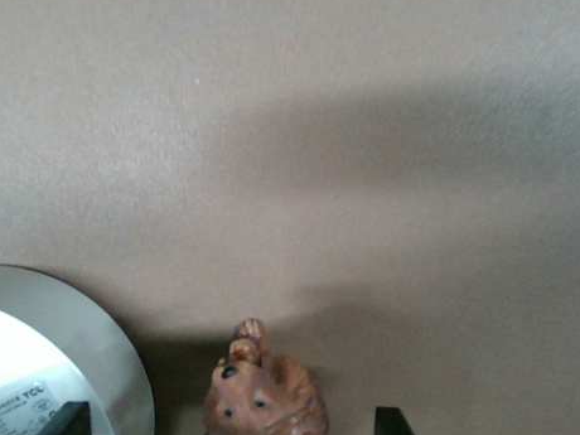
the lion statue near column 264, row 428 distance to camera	11.3 cm
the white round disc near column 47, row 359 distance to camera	14.8 cm
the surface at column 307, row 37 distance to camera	16.4 cm
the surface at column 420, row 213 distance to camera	17.2 cm
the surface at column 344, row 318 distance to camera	17.8 cm
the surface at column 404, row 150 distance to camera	16.9 cm
